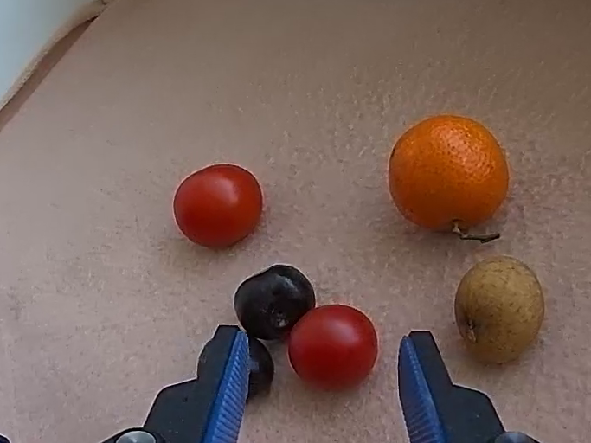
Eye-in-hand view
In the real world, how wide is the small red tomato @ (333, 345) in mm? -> 26
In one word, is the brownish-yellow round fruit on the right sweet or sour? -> Unknown
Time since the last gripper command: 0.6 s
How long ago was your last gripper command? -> 0.6 seconds ago
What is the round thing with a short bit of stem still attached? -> It looks like a tangerine.
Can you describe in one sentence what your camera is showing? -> Several small round fruits, including red tomatoes, an orange citrus fruit, a brownish one and dark ones, lie on a beige surface in front of two gripper fingers.
